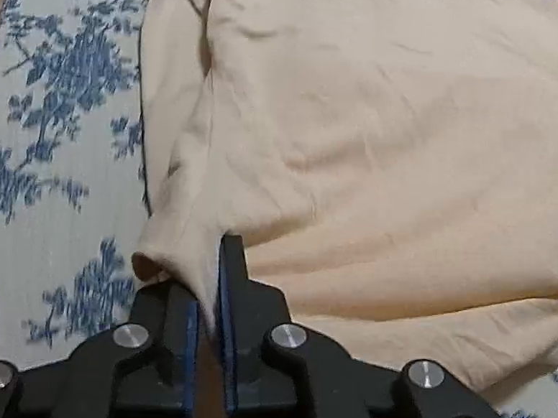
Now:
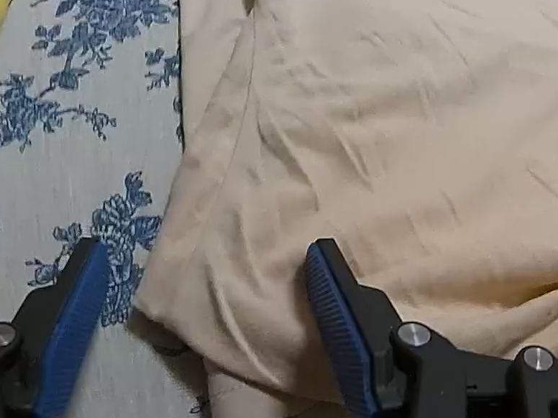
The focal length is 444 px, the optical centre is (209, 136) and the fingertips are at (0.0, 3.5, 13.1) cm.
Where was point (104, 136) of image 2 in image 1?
[79, 206]
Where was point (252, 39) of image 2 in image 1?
[210, 97]
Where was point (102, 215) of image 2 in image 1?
[83, 279]
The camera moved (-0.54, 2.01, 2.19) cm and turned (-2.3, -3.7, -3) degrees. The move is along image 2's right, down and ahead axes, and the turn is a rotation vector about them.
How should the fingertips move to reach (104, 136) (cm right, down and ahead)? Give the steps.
Match in image 1: (79, 206)
Lens distortion: small
With the camera's turn undone = (79, 206) rotated by (2.3, 3.7, 3) degrees = (107, 181)
Shift in y = 181 − 136 = 45 px
Pixels from centre = 181 − 136 = 45 px
Depth = (focal length × move down − pixels from centre × move ahead) / shift = (444 × 2.01 − 45 × 2.19) / 45 = (892.44 − 98.55) / 45 = 793.89 / 45 = 17.6 cm
Right of the camera = (x − centre x) × depth / focal length = (104 − 209) × 17.6 / 444 = -4.2 cm
Down from the camera = (y − centre y) × depth / focal length = (136 − 136) × 17.6 / 444 = 0.0 cm
Offset = (right, down, depth) − fingertips = (-4.2, 0.0, 17.6) − (0.0, 3.5, 13.1) = (-4.2, -3.5, 4.5) cm
Between the fingers? no
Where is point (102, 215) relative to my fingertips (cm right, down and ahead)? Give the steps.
Match in image 1: (83, 279)
Lens distortion: too large to triangulate
Estimated depth ≈ 14.5 cm
Right of the camera ≈ -3.6 cm
Down from the camera ≈ 2.7 cm
Offset = (right, down, depth) − fingertips = (-3.6, 2.7, 14.5) − (0.0, 3.5, 13.1) = (-3.6, -0.8, 1.4) cm
Between the fingers? no
